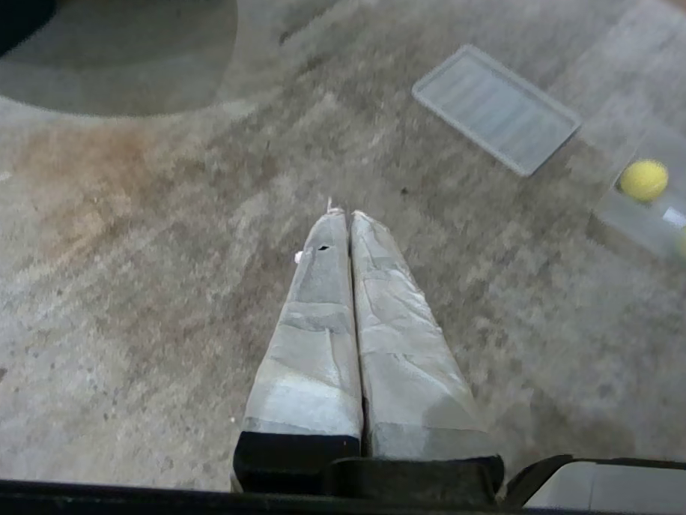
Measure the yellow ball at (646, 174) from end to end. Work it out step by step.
Real span ≈ 7.0 cm
Opposite edges: (634, 198), (655, 159)
Span in pixels = √((655 - 634)² + (198 - 159)²) = 44 px
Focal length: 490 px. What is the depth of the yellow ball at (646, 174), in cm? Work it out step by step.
Distance from the camera = focal length · real span / span in pixels = 490 · 7.0 / 44 = 78.0 cm
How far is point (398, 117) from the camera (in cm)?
90.0
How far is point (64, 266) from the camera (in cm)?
75.9
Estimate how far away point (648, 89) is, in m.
0.945
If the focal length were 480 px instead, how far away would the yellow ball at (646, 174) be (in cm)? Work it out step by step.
Distance from the camera = focal length · real span / span in pixels = 480 · 7.0 / 44 = 76.4 cm
